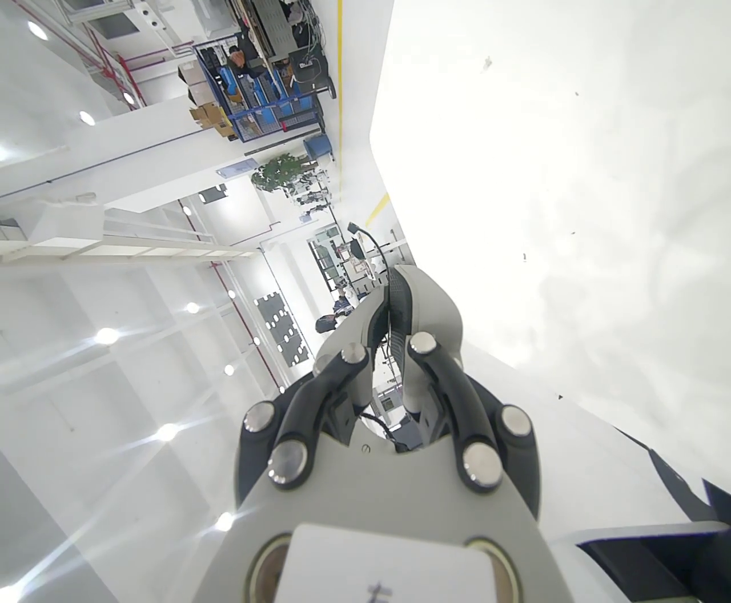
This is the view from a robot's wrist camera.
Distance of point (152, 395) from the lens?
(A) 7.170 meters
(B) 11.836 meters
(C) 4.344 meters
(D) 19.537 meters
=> C
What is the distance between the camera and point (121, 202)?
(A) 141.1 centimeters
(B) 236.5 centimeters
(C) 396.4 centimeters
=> C
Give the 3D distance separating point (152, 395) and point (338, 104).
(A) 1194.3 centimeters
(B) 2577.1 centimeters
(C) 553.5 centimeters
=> C
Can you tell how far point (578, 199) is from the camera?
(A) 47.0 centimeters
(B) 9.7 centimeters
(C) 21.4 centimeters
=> C
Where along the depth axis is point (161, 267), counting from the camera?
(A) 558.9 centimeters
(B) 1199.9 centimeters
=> A
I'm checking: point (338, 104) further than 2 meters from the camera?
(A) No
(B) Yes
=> B
